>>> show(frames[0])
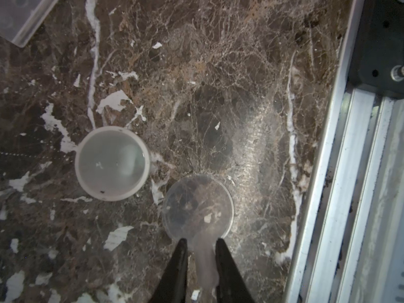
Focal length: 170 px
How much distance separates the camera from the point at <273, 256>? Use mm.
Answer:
154 mm
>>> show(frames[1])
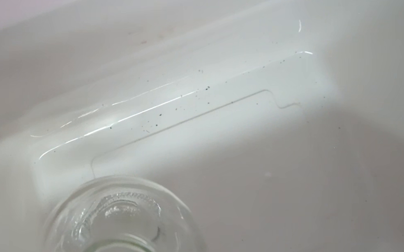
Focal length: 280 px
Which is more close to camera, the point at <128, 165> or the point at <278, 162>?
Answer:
The point at <128, 165>
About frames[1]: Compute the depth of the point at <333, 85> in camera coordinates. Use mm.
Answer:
289 mm
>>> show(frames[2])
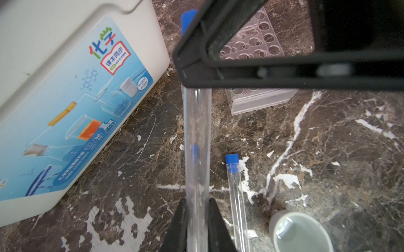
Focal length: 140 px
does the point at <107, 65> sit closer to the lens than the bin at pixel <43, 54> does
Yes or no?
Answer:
No
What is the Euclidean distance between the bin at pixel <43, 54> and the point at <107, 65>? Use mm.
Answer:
46 mm
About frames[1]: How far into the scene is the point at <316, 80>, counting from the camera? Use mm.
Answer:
284 mm
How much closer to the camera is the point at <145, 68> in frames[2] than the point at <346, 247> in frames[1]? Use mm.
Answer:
101 mm
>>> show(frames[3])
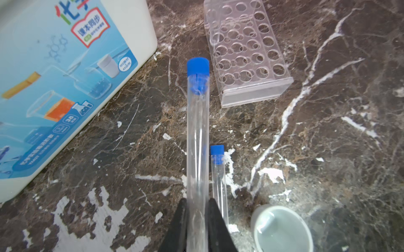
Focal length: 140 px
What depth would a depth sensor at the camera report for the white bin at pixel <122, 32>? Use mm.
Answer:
150 mm
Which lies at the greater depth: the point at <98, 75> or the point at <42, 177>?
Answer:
The point at <42, 177>
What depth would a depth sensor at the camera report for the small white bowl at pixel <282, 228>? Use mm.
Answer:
140 mm
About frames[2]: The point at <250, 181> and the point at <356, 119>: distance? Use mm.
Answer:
148 mm
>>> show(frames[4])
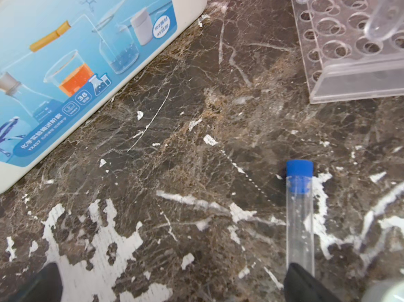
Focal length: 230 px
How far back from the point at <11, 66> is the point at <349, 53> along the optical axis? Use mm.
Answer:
39 mm
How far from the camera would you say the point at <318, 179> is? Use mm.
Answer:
172 mm
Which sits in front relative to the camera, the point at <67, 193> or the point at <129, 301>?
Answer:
The point at <129, 301>
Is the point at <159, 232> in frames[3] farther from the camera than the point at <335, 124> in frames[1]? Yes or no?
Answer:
No
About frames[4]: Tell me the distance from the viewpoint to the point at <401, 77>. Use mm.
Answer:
164 mm
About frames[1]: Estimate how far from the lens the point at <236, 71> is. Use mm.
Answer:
260 mm
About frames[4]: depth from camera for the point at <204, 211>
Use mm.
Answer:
173 mm
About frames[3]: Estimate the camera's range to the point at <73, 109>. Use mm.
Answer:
157 mm
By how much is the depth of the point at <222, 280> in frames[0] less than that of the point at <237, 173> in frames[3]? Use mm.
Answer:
99 mm
